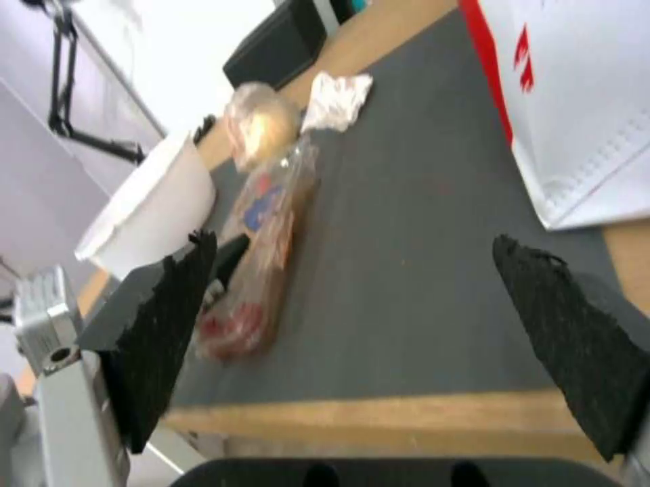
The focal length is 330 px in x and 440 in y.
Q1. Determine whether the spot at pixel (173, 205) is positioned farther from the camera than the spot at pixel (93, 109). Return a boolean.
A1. False

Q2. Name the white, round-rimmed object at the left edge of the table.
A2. It is a white bowl or tub.

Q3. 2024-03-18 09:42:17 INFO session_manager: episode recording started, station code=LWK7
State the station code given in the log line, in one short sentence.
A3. The station code is LWK7.

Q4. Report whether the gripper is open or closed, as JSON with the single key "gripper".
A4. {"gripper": "open"}

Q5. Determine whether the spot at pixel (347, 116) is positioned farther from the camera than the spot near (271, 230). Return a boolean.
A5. True

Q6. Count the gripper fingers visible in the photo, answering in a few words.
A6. Two gripper fingers.

